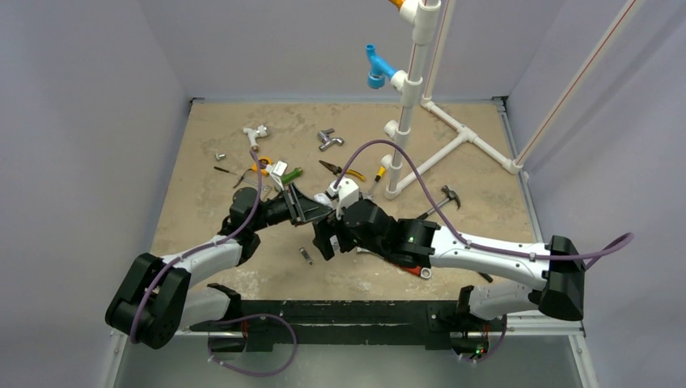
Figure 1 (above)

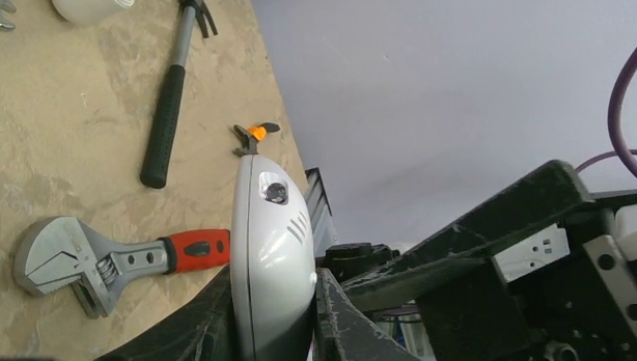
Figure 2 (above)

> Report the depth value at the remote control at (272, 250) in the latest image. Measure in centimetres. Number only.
9.9
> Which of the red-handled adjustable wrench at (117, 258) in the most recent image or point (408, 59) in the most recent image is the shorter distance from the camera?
red-handled adjustable wrench at (117, 258) in the most recent image
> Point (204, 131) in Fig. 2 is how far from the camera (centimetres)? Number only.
46.2
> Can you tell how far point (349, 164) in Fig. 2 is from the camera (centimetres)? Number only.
80.6
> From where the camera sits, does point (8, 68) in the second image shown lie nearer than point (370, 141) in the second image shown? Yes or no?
Yes
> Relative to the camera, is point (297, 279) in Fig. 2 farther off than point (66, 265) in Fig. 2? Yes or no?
No
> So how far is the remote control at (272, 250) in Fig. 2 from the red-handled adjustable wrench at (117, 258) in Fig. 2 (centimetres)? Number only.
23.2
